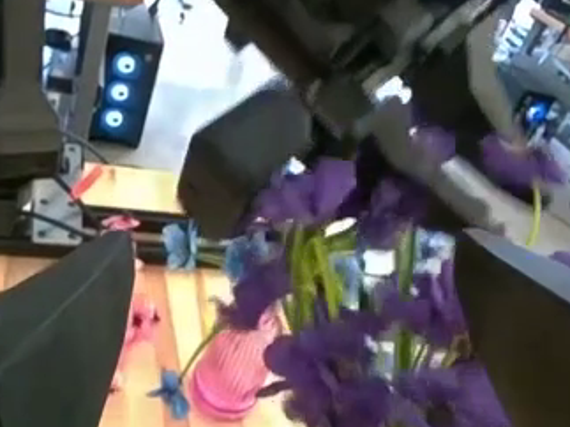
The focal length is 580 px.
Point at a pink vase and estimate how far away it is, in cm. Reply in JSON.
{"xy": [228, 373], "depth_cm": 49.3}
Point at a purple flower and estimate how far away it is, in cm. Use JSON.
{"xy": [318, 184], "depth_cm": 20.0}
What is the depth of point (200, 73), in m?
3.248
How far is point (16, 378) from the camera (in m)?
0.061
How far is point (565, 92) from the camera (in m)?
3.221
